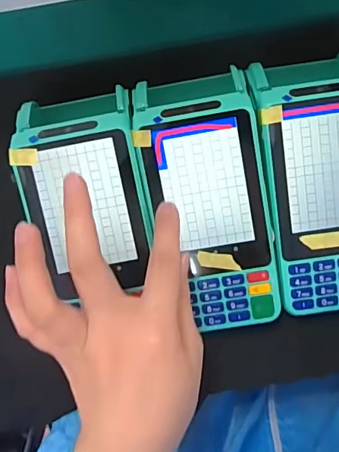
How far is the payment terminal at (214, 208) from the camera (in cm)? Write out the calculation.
Edge pixels: (188, 81), (223, 328)
Physical span ≈ 16.4 cm
Span in the image = √((223 − 188)² + (328 − 81)²) = 249 px
Focal length ≈ 460 px
Depth = focal length × physical span / span in the image = 460 × 16.4 / 249 = 30.3 cm
